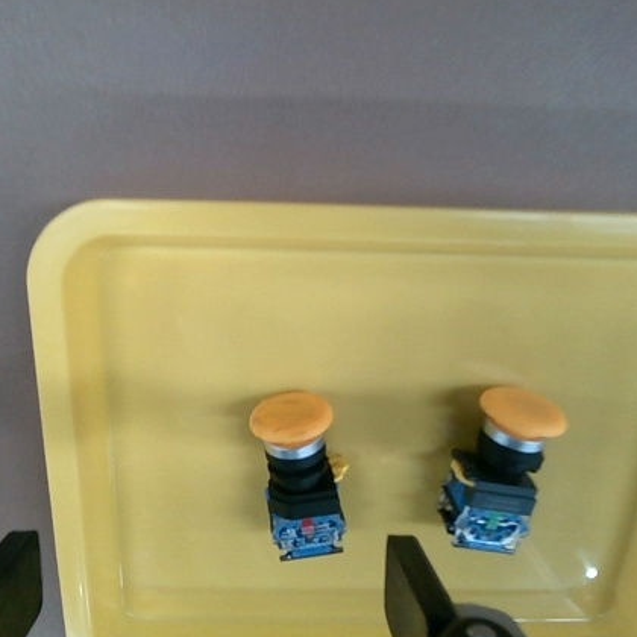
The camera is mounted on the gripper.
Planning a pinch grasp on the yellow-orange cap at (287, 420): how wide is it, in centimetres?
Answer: 4
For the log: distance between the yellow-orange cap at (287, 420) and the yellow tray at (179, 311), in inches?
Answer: 3
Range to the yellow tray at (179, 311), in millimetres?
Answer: 279
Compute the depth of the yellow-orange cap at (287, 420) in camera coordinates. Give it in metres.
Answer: 0.27
